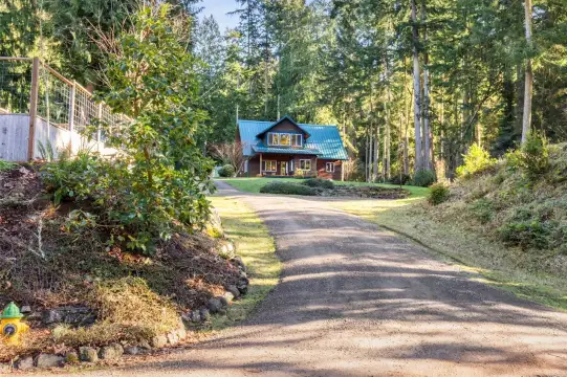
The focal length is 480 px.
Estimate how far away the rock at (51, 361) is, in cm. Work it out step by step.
Edges: (35, 360), (64, 360)
Actual size ≈ 30.6 cm
Size in pixels = 64 - 35 = 29 px
Distance from the camera = focal length × actual size / size in pixels = 480 × 30.6 / 29 = 506.5 cm
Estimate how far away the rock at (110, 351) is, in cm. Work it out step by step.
Edges: (99, 356), (123, 347)
Actual size ≈ 28.2 cm
Size in pixels = √((123 - 99)² + (356 - 347)²) = 26 px
Distance from the camera = focal length × actual size / size in pixels = 480 × 28.2 / 26 = 520.6 cm
